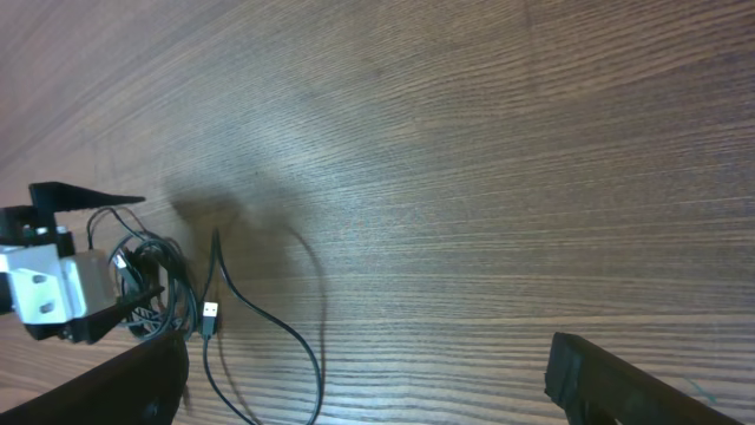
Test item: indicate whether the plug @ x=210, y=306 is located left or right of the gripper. The answer is left.
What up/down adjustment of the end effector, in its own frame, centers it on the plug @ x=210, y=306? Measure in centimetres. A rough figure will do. It's 16 centimetres down in the gripper's frame.
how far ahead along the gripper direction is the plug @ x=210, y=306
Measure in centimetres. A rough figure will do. About 21 centimetres, forward only.
